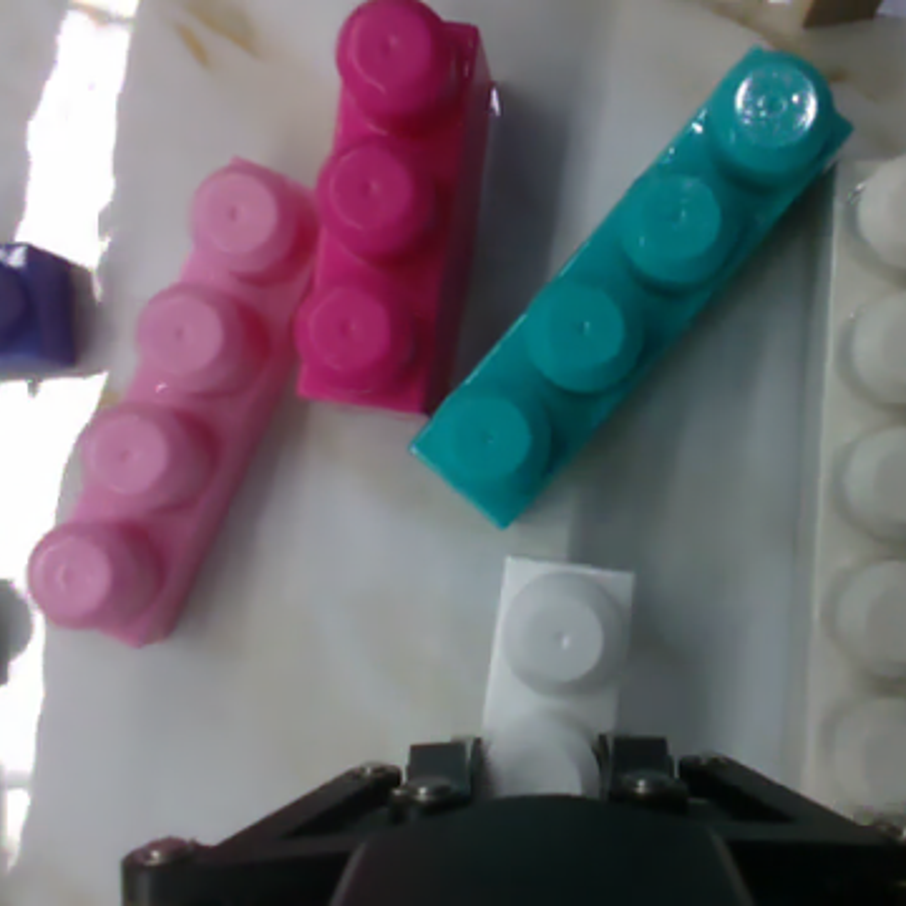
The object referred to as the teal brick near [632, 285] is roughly 0.121 meters long.
